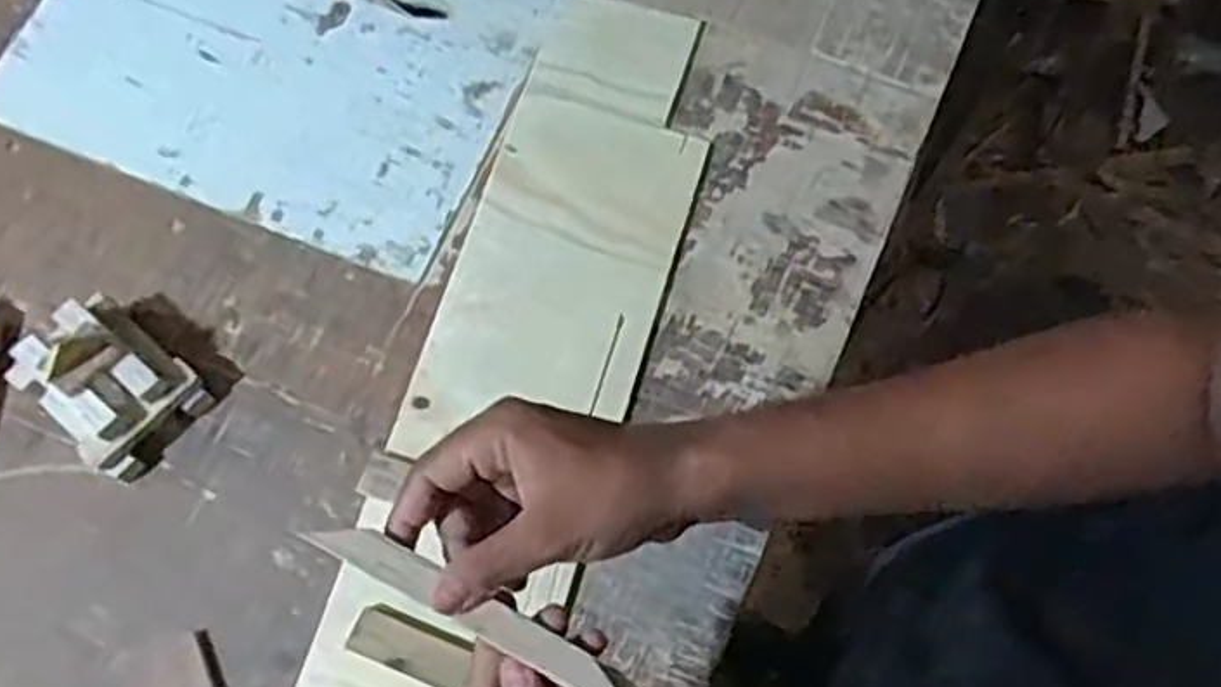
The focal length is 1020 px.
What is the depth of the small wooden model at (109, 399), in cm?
65.5
